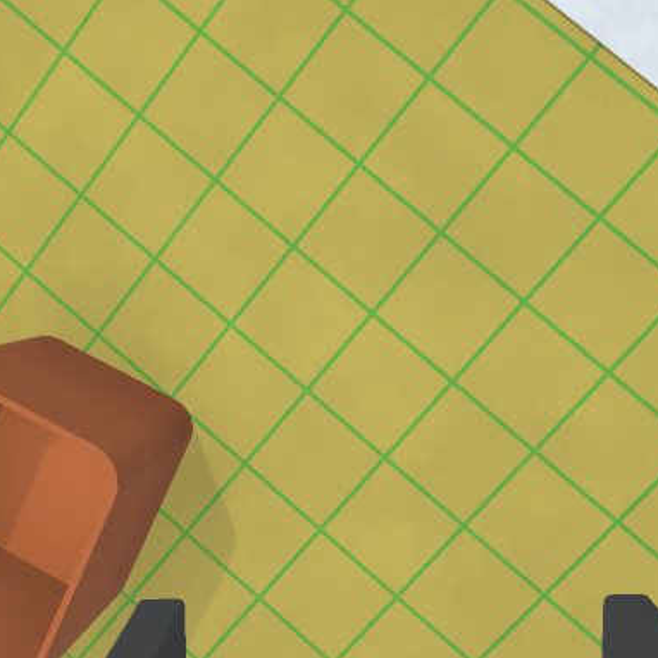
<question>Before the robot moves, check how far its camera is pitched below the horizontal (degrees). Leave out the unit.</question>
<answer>78</answer>
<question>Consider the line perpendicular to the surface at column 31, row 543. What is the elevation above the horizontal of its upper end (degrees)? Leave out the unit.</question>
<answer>90</answer>
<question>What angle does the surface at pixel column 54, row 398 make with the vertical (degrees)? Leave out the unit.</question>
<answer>0</answer>
